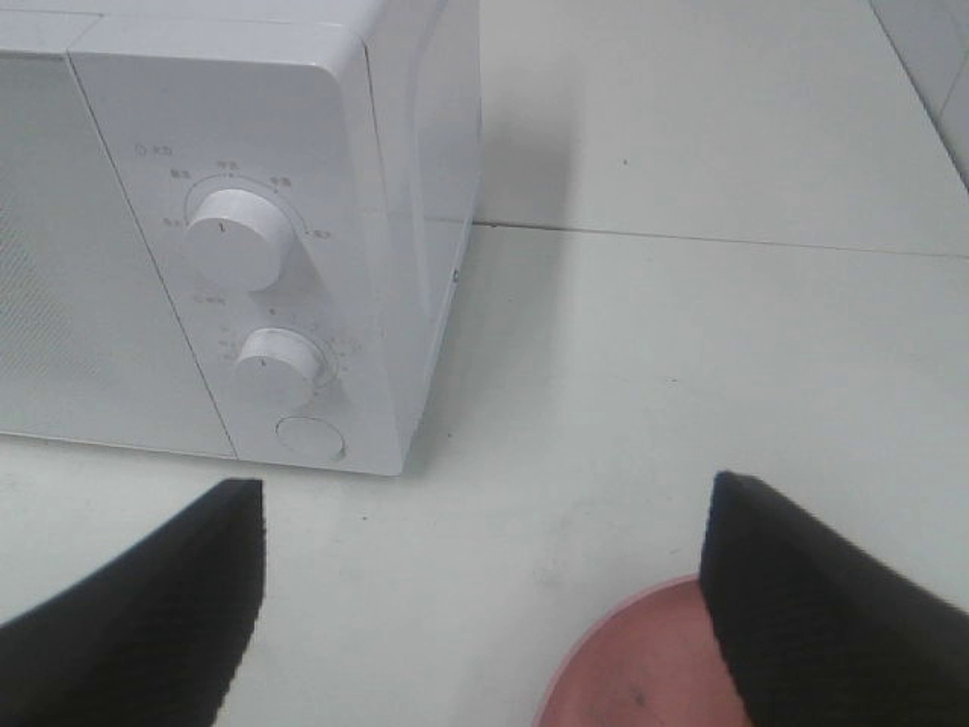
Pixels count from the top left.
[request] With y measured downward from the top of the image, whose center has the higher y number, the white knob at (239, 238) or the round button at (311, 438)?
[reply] the round button
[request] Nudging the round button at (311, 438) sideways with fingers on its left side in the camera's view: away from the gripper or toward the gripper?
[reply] toward the gripper
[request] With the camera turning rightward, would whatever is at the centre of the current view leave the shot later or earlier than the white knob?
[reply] later
